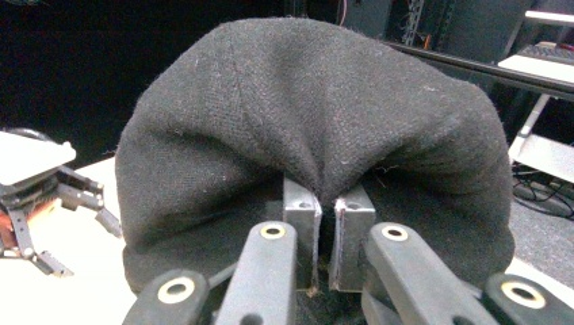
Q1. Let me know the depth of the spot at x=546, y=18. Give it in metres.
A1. 1.3 m

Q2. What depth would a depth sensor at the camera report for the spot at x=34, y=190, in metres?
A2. 0.3 m

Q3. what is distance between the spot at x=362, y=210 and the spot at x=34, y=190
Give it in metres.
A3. 0.4 m

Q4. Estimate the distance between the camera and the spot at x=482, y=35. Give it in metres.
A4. 1.6 m

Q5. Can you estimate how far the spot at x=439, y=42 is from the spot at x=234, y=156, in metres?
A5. 2.1 m

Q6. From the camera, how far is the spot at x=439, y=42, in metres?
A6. 1.8 m

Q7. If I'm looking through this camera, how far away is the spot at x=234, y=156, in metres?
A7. 0.1 m

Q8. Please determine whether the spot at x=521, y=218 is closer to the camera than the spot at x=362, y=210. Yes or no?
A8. no

